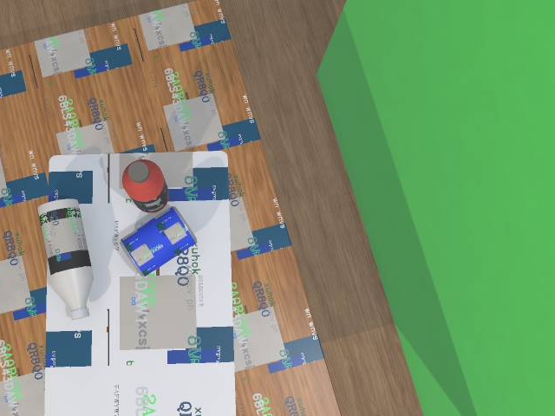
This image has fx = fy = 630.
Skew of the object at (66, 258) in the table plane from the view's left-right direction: 76°
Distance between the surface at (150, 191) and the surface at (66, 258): 186 mm
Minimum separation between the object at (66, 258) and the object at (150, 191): 89 mm
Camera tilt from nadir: 11°
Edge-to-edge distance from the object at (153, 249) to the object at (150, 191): 13 mm
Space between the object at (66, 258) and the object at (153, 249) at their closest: 55 mm
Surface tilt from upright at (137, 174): 89°
